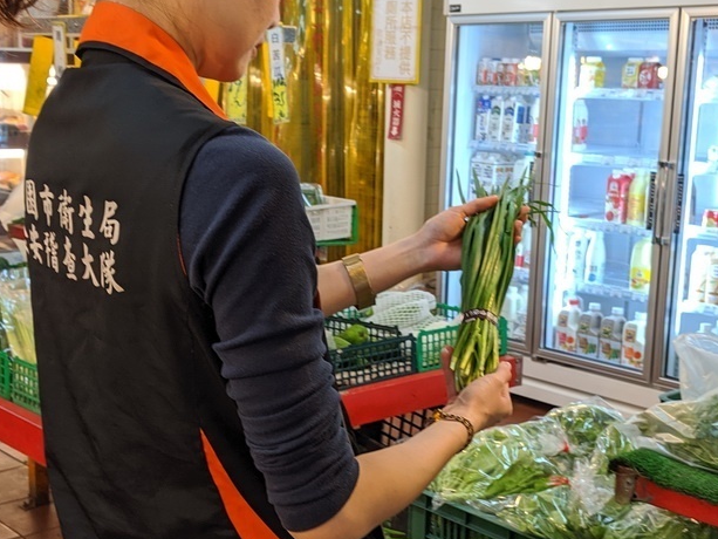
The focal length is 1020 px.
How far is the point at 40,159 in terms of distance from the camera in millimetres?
1221

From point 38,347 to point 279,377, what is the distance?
1.41ft

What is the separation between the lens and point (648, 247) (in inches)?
213

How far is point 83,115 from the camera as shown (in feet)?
3.72

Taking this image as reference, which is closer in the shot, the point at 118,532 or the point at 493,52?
the point at 118,532

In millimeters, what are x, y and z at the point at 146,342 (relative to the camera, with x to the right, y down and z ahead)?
(-223, 77, 1087)

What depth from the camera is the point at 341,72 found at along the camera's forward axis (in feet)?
22.1

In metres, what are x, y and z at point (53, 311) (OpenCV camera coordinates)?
(-0.37, 0.05, 1.24)

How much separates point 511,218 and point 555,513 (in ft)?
3.30

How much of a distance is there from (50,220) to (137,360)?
0.22m

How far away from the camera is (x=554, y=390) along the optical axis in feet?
18.7

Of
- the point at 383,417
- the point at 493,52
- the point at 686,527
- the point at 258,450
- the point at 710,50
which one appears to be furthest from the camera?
the point at 493,52

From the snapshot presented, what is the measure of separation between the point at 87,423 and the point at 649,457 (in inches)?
55.5

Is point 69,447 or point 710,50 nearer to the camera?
point 69,447

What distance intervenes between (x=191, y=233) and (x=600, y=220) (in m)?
4.71

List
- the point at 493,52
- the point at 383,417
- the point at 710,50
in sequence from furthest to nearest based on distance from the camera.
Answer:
the point at 493,52, the point at 710,50, the point at 383,417

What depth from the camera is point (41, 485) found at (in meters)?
4.35

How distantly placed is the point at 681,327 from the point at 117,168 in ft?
15.5

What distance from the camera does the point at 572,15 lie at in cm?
521

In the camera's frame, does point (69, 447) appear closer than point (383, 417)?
Yes

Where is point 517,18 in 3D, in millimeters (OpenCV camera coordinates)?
(851, -1351, 5454)

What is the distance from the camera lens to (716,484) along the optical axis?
6.86 feet

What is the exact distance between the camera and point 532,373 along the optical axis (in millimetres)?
5820
